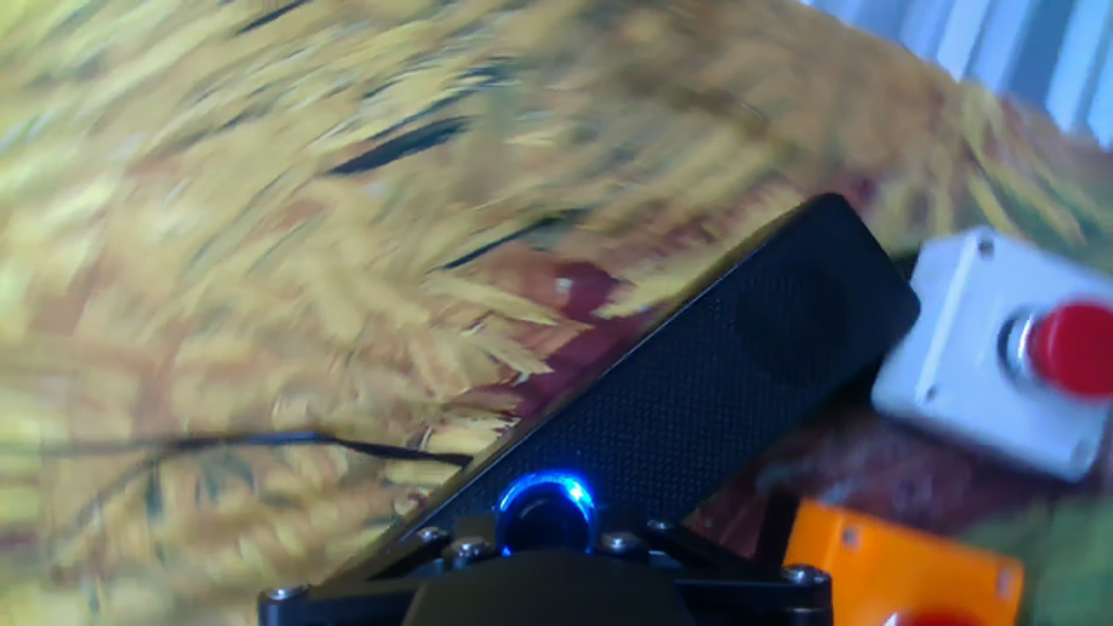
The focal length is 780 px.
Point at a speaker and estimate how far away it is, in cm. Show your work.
Pixel: (797, 313)
Opposite edges: (608, 368), (710, 495)
Size in pixels = sqrt((710 - 608)**2 + (495 - 368)**2) = 163 px
Actual size ~ 5.7 cm
Depth = focal length * actual size / size in pixels = 780 * 5.7 / 163 = 27.3 cm
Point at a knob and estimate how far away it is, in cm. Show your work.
Pixel: (1072, 332)
Opposite edges: (1070, 303), (1070, 392)
Size in pixels = 392 - 303 = 89 px
Actual size ~ 2.9 cm
Depth = focal length * actual size / size in pixels = 780 * 2.9 / 89 = 25.4 cm
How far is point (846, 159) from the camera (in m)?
0.349
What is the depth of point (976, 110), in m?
0.359
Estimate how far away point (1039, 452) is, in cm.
27.9
